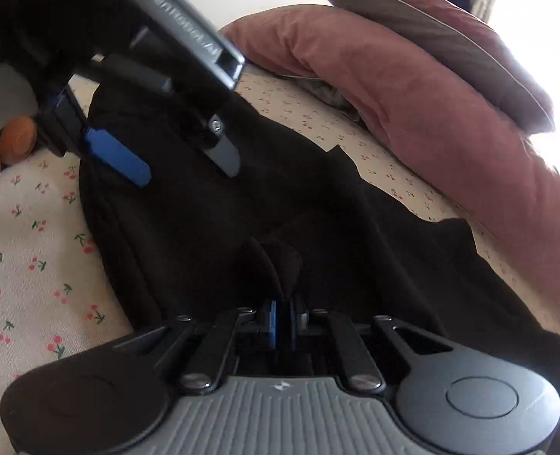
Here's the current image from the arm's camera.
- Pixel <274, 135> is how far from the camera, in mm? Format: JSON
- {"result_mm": 259}
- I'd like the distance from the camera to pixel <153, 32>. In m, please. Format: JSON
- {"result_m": 0.067}
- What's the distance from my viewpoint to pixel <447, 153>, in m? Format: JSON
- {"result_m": 0.336}
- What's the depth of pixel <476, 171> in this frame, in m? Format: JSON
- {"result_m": 0.315}
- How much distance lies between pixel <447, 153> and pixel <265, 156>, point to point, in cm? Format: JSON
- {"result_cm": 26.3}
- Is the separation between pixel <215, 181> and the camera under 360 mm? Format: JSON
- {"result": true}
